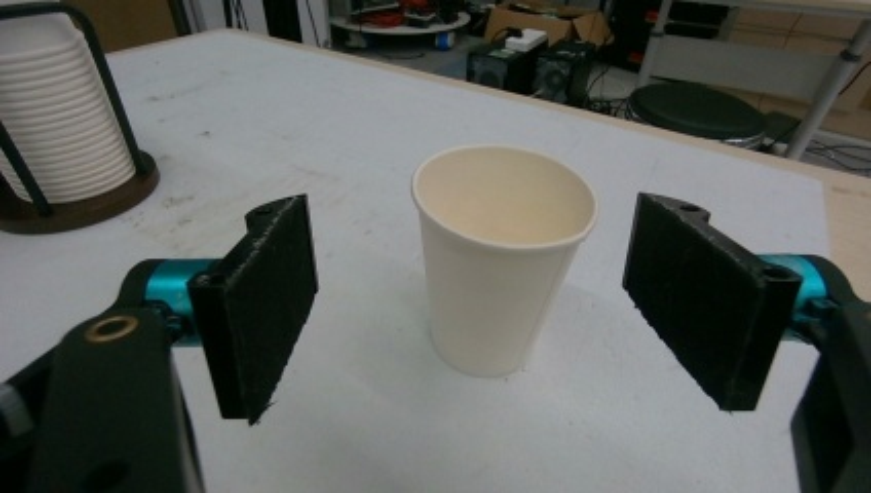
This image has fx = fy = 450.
Width across the cup at (x=506, y=204), please. Report lengths in cm. Round it. 6 cm
From the image, estimate how long the cup at (x=506, y=204) really is. Report lengths in cm. Round it. 10 cm
